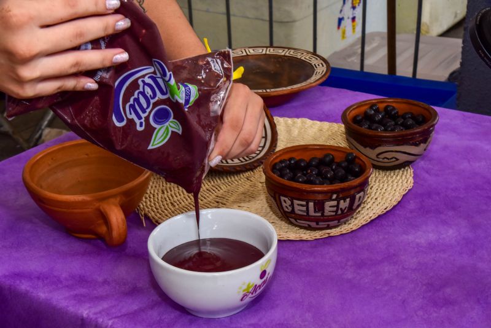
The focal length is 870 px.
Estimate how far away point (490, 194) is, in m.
1.088
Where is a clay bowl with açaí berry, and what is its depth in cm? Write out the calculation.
Pixel: (317, 183)
Edge pixels: (266, 182), (367, 185)
Apparent size = sqrt((367 - 266)^2 + (185 - 182)^2) = 101 px
Real size ≈ 11.8 cm
Distance from the camera = focal length * real size / apparent size = 870 * 11.8 / 101 = 101.6 cm
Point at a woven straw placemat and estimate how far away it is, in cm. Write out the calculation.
Pixel: (257, 195)
Edge pixels: (143, 198), (412, 176)
Apparent size = sqrt((412 - 143)^2 + (198 - 176)^2) = 270 px
Real size ≈ 34.7 cm
Distance from the camera = focal length * real size / apparent size = 870 * 34.7 / 270 = 111.8 cm
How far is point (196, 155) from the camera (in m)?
0.925
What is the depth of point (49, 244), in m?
1.026
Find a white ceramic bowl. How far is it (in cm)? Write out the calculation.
Pixel: (214, 284)
Edge pixels: (151, 269), (275, 254)
Apparent size = sqrt((275 - 151)^2 + (269 - 254)^2) = 125 px
Real size ≈ 12.7 cm
Distance from the camera = focal length * real size / apparent size = 870 * 12.7 / 125 = 88.4 cm
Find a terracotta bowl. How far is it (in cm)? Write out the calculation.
Pixel: (86, 189)
Edge pixels: (26, 164), (135, 207)
Apparent size = sqrt((135 - 26)^2 + (207 - 164)^2) = 117 px
Real size ≈ 13.9 cm
Distance from the camera = focal length * real size / apparent size = 870 * 13.9 / 117 = 103.4 cm
